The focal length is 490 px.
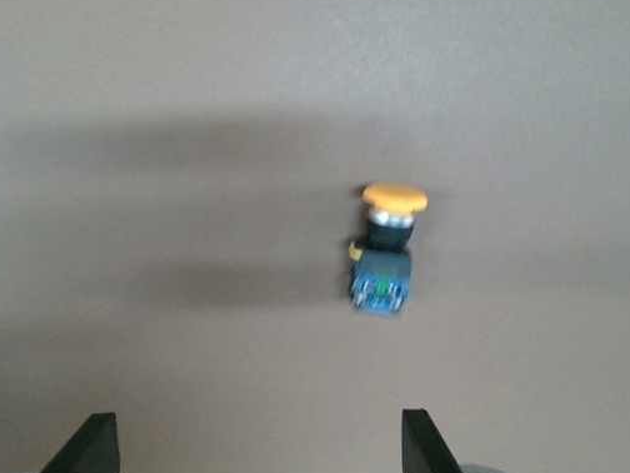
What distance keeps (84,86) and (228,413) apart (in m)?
0.250

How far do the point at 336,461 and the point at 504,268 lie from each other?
0.640ft

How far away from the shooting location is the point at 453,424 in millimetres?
370

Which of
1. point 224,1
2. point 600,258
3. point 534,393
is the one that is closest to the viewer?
point 224,1

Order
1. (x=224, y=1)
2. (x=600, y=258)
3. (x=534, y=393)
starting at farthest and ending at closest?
(x=534, y=393) > (x=600, y=258) > (x=224, y=1)

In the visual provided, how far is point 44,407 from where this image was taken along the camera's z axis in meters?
0.357

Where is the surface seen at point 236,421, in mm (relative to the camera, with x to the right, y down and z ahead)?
(-60, 141, 365)

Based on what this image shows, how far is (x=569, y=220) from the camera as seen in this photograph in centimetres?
32.7

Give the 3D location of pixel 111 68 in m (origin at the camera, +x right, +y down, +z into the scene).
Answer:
(-0.125, -0.103, 0.291)

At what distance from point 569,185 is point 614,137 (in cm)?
3.9

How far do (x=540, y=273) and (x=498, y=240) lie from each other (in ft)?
0.129

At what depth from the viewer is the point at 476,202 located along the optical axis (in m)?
0.322

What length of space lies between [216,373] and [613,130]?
31.1 cm

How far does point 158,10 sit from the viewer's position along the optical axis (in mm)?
283

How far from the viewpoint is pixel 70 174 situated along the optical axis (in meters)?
0.309

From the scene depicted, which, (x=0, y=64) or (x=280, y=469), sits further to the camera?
(x=280, y=469)

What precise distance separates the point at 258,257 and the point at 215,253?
1.14 inches

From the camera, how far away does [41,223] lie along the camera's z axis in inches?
12.50

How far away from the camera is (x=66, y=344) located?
343 mm

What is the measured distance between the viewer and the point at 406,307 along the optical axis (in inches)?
13.45

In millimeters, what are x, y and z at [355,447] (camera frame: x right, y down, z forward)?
(31, 164, 374)

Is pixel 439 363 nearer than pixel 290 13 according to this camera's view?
No

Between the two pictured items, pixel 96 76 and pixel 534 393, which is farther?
pixel 534 393
